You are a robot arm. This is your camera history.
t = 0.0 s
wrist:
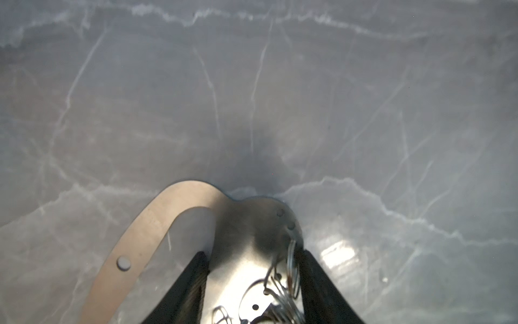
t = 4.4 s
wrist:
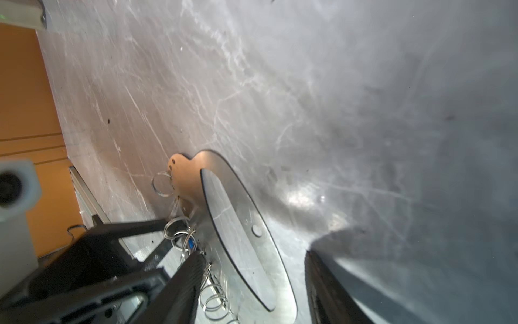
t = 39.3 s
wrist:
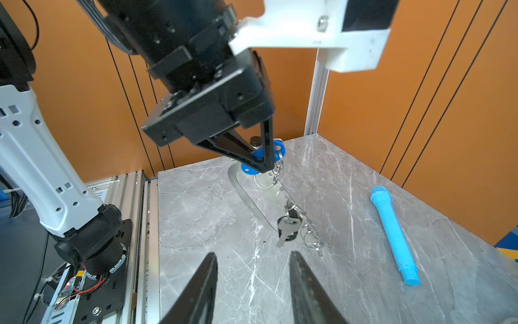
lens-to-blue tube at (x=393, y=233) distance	16 in
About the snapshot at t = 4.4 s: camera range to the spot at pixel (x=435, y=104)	2 in
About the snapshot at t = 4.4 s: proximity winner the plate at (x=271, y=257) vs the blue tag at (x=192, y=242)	the plate
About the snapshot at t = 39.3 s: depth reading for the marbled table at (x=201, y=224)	18 in
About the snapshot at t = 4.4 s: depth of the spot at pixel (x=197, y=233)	6 in
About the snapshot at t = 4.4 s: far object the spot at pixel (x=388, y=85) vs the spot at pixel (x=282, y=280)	the spot at pixel (x=282, y=280)
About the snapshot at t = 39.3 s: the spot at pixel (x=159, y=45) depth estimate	3 in
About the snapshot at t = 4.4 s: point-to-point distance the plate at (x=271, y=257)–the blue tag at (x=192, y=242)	4 in
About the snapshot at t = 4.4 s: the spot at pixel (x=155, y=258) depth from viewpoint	6 in
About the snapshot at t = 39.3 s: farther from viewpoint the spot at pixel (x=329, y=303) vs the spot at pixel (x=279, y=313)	the spot at pixel (x=279, y=313)
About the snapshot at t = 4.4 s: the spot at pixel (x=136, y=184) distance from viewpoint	9 in
